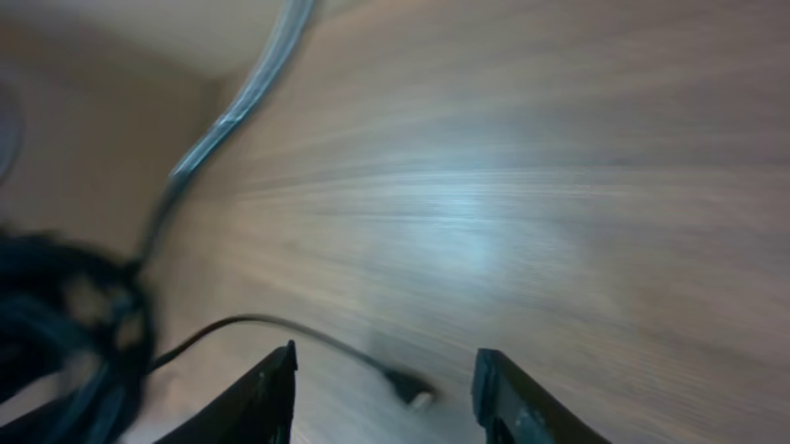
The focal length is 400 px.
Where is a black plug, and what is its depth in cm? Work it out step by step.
Position in the image: (415, 392)
Endpoints: (394, 370), (429, 405)
Size in the image = √((429 − 394)² + (405 − 370)²) = 49 px
True size ≈ 4.3 cm
Distance from the camera = focal length × true size ÷ size in the image = 400 × 4.3 ÷ 49 = 35.1 cm
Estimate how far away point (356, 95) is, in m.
0.49
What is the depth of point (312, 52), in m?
0.59
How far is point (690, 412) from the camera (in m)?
0.21
